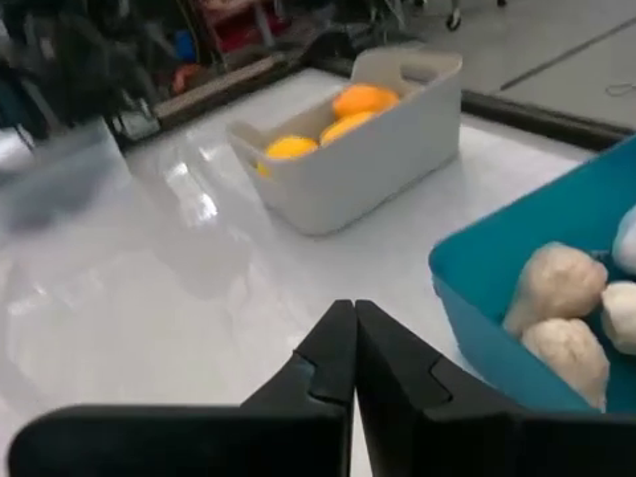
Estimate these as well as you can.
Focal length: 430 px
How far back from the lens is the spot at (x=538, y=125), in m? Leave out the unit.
0.392
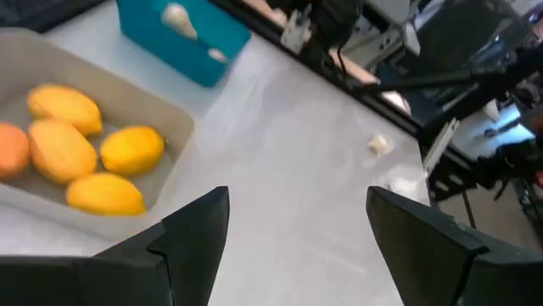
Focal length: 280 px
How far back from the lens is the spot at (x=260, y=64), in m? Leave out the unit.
0.571
